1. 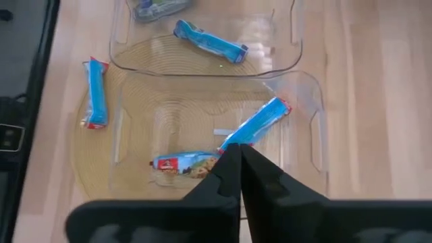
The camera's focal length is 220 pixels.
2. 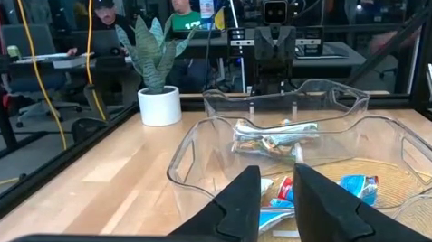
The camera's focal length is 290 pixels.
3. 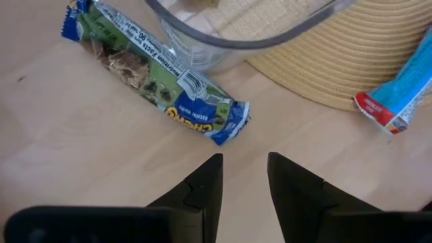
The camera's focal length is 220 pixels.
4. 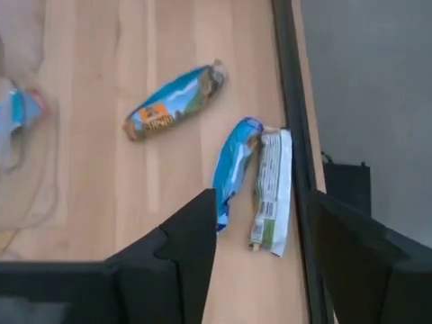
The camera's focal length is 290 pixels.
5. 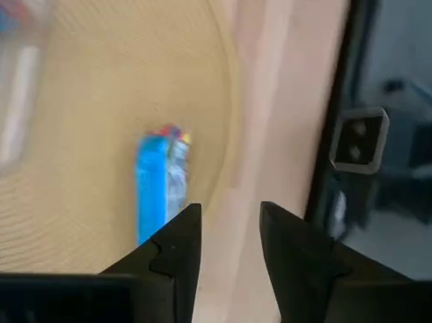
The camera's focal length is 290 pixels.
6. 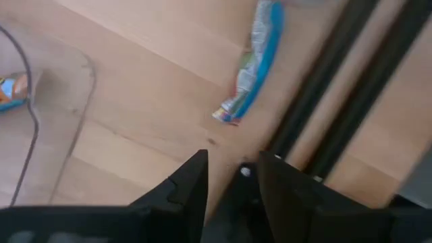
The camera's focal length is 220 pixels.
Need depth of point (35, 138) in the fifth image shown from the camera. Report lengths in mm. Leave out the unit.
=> 191
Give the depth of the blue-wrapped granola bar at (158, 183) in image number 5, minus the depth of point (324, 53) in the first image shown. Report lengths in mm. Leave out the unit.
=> -189
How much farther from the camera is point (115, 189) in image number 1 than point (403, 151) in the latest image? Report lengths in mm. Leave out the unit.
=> 98
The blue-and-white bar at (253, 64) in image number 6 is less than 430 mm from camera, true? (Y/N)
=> Y
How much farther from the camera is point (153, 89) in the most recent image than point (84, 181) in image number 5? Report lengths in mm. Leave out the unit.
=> 37
